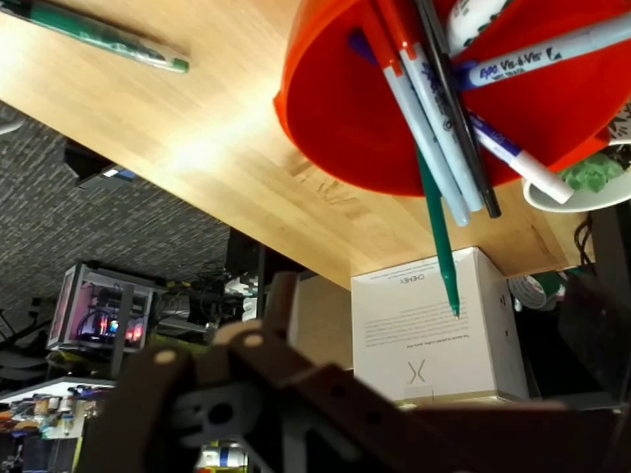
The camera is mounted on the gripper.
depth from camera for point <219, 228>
278.0 centimeters
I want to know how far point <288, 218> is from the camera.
45.3 centimeters
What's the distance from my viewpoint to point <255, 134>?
34.2 centimeters
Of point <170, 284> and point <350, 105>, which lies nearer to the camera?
point <350, 105>
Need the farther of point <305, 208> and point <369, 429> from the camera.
point <305, 208>
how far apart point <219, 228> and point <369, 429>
275.8 centimeters
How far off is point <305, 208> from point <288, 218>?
2.5 centimeters
